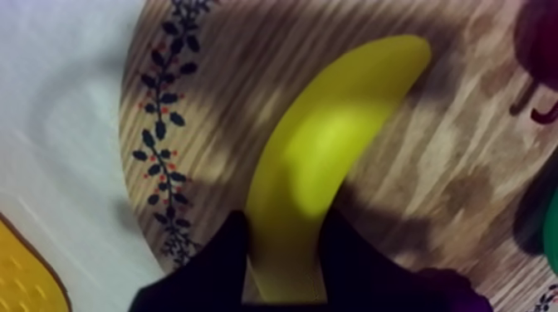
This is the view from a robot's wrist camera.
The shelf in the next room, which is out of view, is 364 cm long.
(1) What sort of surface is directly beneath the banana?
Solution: A round wood-grained board
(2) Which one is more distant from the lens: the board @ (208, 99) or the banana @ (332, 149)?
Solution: Looks like the board.
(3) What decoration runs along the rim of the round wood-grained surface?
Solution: It has a vine pattern of dark leaves with small red berries.
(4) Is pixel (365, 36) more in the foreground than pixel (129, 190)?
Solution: Yep
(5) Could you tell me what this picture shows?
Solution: A close-up view of a yellow banana between dark gripper fingers over a round wood-grained surface, with other colourful items partly visible at the edges.
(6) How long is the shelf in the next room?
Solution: 364 cm
